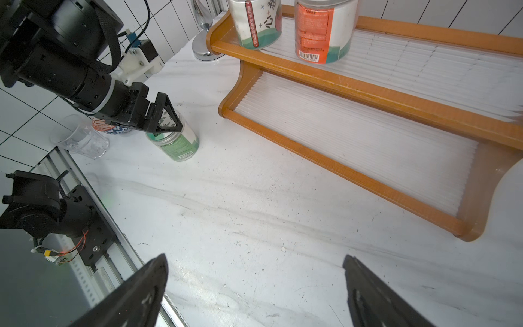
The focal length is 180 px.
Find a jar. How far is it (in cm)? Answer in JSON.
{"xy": [178, 144], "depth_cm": 39.6}
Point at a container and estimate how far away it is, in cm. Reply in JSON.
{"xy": [325, 19], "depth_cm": 22.2}
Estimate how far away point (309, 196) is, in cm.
34.7
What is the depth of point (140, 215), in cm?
40.2
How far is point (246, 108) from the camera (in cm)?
47.1
